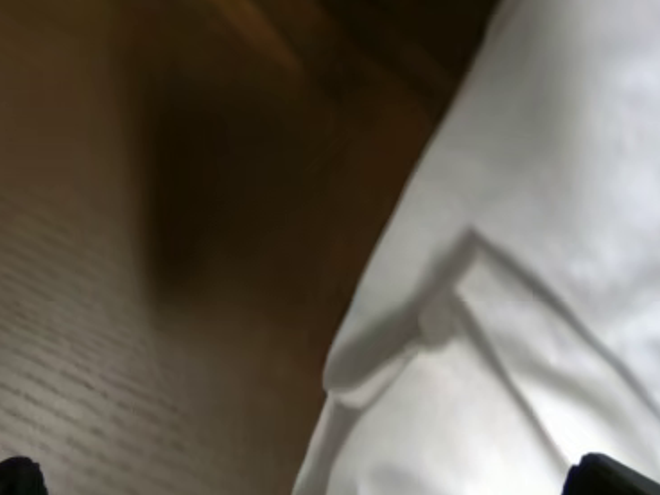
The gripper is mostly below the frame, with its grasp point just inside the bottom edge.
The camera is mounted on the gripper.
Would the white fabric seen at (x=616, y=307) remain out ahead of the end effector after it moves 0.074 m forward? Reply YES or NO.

YES.

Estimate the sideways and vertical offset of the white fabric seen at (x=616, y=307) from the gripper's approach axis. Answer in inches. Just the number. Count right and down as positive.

+4.6, +1.3

